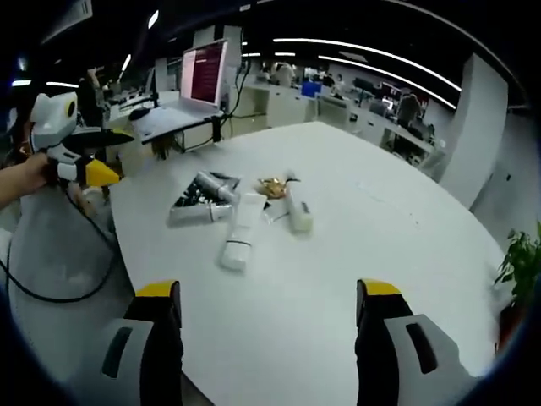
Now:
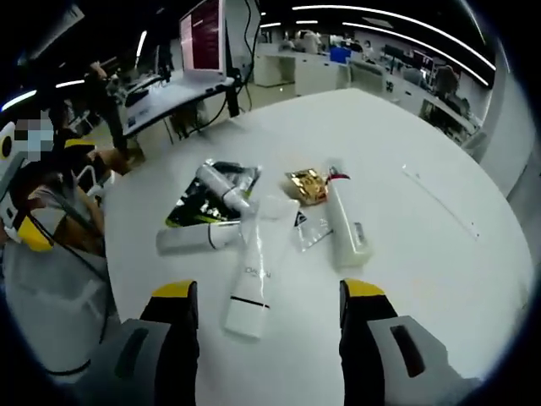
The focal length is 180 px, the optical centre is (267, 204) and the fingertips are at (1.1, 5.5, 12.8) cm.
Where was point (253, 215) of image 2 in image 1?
[237, 202]
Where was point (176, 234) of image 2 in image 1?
[184, 211]
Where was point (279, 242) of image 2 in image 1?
[255, 215]
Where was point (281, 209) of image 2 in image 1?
[255, 199]
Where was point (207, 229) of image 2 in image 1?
[209, 206]
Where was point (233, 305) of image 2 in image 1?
[228, 246]
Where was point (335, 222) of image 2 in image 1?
[290, 207]
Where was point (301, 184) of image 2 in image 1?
[268, 186]
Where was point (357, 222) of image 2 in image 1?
[303, 202]
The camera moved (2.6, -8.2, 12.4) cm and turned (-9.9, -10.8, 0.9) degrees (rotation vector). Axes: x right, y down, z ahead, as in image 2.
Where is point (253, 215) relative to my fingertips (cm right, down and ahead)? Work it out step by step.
Match in image 1: (237, 202)
Lens distortion: small
With the camera's turn undone = (237, 202) rotated by (9.9, 10.8, -0.9) degrees = (271, 171)
Disparity in y = 171 - 215 = -44 px
Pixels from centre = 171 - 204 = -33 px
Depth = (focal length * move down - pixels from centre * move ahead) / disparity = (180 * (-8.2) - (-33) * 12.4) / (-44) = (-1476 - (-409.2)) / (-44) = -1066.8 / (-44) = 24.2 cm
Right of the camera = (x - centre x) * depth / focal length = (253 - 267) * 24.2 / 180 = -1.9 cm
Down from the camera = (y - centre y) * depth / focal length = (215 - 204) * 24.2 / 180 = 1.5 cm
Offset = (right, down, depth) - fingertips = (-1.9, 1.5, 24.2) - (1.1, 5.5, 12.8) = (-3.0, -4.0, 11.4) cm
Is that point where the fingertips would close? no
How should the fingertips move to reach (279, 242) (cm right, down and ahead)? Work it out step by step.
Match in image 1: (255, 215)
Lens distortion: small
With the camera's turn undone = (255, 215) rotated by (9.9, 10.8, -0.9) degrees = (289, 184)
Disparity in y = 184 - 242 = -58 px
Pixels from centre = 184 - 204 = -20 px
Depth = (focal length * move down - pixels from centre * move ahead) / disparity = (180 * (-8.2) - (-20) * 12.4) / (-58) = (-1476 - (-248)) / (-58) = -1228 / (-58) = 21.2 cm
Right of the camera ≈ 1.5 cm
Down from the camera ≈ 4.6 cm
Offset = (right, down, depth) - fingertips = (1.5, 4.6, 21.2) - (1.1, 5.5, 12.8) = (0.4, -0.9, 8.4) cm
Is that point where the fingertips would close? no
